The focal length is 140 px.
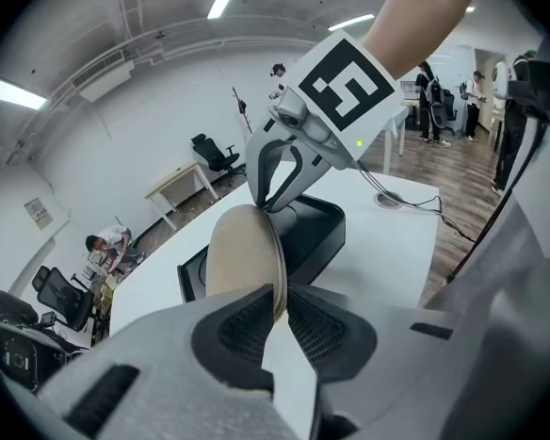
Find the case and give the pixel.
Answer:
(243,254)

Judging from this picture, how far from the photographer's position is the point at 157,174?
2502 mm

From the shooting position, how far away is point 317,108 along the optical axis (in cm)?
8.8

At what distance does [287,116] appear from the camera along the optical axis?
0.346 feet

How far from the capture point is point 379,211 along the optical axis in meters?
0.264

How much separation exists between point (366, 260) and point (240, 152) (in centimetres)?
381.0

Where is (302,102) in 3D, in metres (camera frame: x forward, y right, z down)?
(0.091, 0.021, -0.093)

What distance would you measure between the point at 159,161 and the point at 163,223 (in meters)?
1.348

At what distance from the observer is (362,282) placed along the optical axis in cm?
18.4

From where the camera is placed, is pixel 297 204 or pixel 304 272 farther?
pixel 297 204

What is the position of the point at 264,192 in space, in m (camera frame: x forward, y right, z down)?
(0.175, -0.014, -0.034)

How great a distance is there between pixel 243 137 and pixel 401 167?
11.217 feet

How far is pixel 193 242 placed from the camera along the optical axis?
0.393 metres

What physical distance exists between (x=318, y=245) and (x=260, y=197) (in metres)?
0.096

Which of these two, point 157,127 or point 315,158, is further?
point 157,127

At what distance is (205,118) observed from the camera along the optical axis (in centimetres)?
258.5

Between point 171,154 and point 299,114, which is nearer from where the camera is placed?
point 299,114

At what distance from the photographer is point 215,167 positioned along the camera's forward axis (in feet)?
8.981
